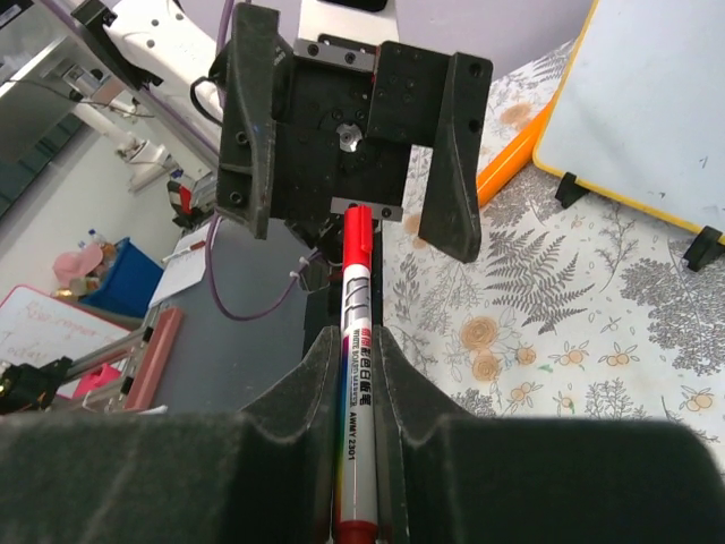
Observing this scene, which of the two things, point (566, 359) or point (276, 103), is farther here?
point (566, 359)

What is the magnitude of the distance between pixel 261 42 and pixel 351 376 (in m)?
0.166

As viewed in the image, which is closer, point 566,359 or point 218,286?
point 566,359

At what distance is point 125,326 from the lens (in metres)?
1.791

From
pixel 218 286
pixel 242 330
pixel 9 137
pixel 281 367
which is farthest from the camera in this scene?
pixel 9 137

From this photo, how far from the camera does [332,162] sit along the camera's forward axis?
240 millimetres

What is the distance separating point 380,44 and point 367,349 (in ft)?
0.577

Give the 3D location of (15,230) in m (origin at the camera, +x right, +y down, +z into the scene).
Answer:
(-1.724, -0.230, 2.182)

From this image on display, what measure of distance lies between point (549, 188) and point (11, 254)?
2523 mm

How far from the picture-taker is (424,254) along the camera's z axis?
57.7 cm

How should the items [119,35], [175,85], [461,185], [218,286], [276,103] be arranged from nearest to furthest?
[461,185] < [276,103] < [119,35] < [175,85] < [218,286]

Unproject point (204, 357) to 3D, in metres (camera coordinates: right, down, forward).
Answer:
(-0.259, 0.131, 0.725)

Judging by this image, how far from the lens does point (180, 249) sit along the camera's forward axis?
1.055 meters

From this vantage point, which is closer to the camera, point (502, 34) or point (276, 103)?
point (276, 103)

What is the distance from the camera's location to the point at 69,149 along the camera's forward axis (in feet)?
8.107

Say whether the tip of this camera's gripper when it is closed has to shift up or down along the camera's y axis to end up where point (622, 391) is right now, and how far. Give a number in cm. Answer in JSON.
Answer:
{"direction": "down", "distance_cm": 7.3}

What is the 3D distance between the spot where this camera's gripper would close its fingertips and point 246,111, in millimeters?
111

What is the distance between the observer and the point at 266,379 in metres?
0.606

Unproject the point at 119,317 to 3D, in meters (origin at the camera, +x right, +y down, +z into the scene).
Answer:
(-1.026, 0.172, 1.862)

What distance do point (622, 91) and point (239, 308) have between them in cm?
61.1

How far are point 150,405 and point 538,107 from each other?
29.87 inches

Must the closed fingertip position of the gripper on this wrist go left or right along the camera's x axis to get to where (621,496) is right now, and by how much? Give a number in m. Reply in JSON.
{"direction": "right", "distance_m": 0.019}

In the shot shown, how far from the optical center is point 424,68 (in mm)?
237

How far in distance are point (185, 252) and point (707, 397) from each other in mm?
981

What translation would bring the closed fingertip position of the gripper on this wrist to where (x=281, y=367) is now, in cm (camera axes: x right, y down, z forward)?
(-10.9, 10.3, 45.3)

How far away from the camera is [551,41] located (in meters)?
0.712

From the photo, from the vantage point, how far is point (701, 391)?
1.065 feet
